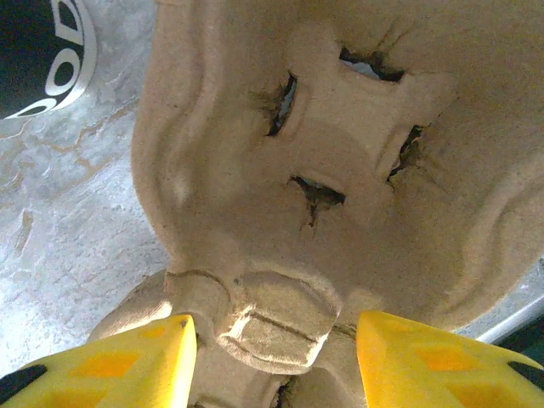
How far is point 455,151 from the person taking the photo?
97mm

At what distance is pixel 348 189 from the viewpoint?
0.394ft

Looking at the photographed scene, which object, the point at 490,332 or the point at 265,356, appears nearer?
the point at 265,356

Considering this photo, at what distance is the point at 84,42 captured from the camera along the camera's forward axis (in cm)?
13.5

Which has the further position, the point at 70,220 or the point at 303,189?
the point at 70,220

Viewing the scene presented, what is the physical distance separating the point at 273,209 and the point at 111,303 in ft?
0.405

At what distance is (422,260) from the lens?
0.100m

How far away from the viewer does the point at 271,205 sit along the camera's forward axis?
11.1cm

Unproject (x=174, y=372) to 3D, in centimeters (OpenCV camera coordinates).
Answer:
(-2.3, 3.9, 7.7)

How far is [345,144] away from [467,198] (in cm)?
4.3

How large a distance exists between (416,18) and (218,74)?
0.183 ft

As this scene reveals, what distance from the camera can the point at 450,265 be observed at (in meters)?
0.092

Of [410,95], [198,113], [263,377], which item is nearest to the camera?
[198,113]

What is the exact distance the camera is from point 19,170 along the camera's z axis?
16.4 centimetres

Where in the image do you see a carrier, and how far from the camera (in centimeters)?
[340, 170], 11.9 centimeters

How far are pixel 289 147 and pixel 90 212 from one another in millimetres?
112

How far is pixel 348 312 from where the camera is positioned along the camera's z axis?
0.098 meters

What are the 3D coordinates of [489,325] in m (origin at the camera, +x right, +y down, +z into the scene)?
(0.108, 0.061, 0.165)
